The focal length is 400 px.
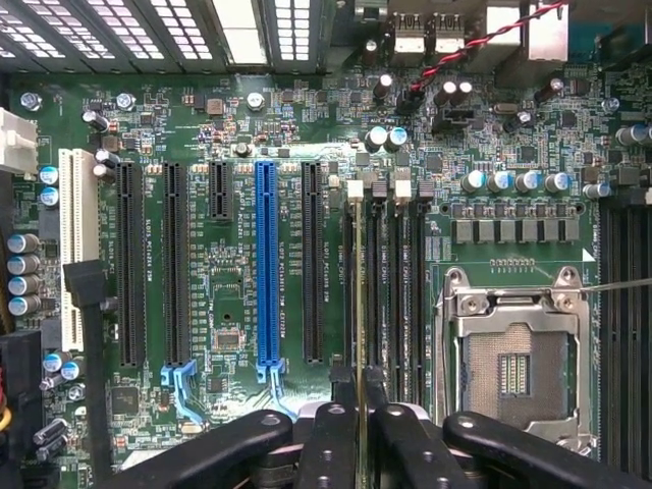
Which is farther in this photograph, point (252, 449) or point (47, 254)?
point (47, 254)

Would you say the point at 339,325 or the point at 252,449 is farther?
the point at 339,325

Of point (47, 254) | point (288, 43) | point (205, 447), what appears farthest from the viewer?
point (47, 254)

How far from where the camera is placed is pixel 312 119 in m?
0.19

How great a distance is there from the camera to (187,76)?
184mm

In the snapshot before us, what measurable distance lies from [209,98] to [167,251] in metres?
0.07

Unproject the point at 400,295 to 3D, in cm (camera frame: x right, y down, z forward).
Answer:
(3.5, 2.2, 18.7)

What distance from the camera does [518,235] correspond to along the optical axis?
0.614 ft

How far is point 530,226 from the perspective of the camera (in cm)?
18.5

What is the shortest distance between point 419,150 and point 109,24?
13.5 cm

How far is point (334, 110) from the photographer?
18.8cm

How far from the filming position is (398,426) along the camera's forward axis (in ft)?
0.32

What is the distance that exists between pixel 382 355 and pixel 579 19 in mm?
173

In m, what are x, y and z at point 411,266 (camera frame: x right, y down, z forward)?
(0.040, 0.008, 0.188)

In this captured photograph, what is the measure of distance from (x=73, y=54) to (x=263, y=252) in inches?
4.46

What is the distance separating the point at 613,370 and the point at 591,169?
0.10 meters

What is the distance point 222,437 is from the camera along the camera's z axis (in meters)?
0.09

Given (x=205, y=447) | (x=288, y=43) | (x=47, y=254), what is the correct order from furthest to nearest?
(x=47, y=254) → (x=288, y=43) → (x=205, y=447)

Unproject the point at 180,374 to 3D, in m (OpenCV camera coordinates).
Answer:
(-0.061, 0.053, 0.170)

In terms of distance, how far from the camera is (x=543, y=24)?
16.2 centimetres

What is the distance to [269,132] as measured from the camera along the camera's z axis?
186mm

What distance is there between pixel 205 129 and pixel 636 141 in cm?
20.3
